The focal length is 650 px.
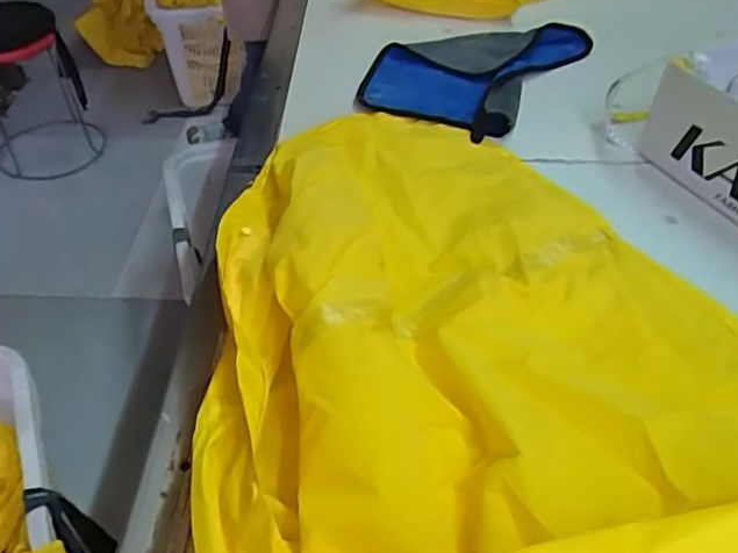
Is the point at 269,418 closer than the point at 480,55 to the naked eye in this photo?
Yes

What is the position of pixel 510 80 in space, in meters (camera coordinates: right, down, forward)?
(0.223, -0.308, 1.022)

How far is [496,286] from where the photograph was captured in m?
0.618

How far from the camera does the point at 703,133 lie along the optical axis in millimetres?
758

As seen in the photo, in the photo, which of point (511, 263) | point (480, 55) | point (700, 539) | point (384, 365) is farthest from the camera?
point (480, 55)

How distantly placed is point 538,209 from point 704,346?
0.745ft

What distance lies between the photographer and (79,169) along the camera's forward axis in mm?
2434

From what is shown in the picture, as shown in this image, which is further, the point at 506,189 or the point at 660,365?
the point at 506,189

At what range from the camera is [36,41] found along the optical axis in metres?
2.009

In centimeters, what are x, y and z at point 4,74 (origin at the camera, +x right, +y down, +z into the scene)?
(-124.6, -68.9, 221.2)

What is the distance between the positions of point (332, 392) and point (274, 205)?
0.356 m

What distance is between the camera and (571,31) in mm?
1113

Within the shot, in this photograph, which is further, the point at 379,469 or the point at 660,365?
the point at 660,365

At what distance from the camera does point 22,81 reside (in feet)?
8.245

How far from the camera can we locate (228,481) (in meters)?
0.399

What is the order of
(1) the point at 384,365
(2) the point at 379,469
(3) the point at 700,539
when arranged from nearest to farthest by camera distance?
1. (3) the point at 700,539
2. (2) the point at 379,469
3. (1) the point at 384,365

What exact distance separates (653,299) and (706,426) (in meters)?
0.158

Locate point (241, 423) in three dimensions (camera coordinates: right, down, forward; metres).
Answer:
(-0.089, 0.103, 0.452)

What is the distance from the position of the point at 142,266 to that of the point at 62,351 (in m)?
0.335

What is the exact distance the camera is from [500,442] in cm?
46.8

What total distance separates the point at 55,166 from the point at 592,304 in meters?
2.419

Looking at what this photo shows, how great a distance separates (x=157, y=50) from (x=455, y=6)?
1.772m

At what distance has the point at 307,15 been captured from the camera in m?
1.393
